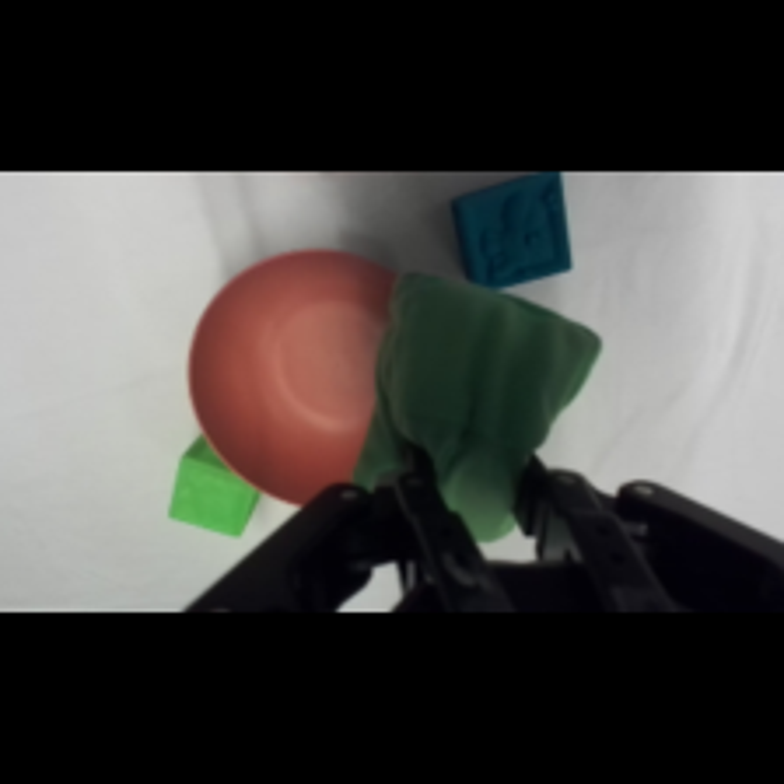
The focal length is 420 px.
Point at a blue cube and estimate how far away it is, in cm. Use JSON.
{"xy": [512, 232], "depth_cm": 23.9}
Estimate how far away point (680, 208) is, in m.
0.27
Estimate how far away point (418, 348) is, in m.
0.15
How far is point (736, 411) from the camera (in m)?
0.32
